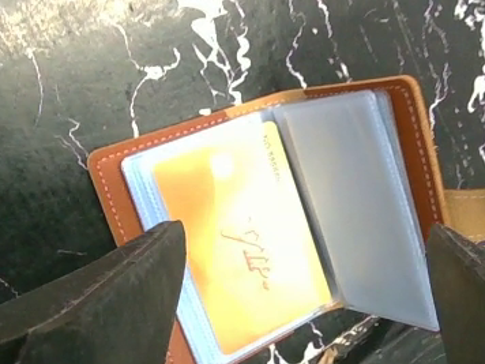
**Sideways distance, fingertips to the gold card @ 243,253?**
left 2.7 cm

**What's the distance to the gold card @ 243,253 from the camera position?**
22.2 cm

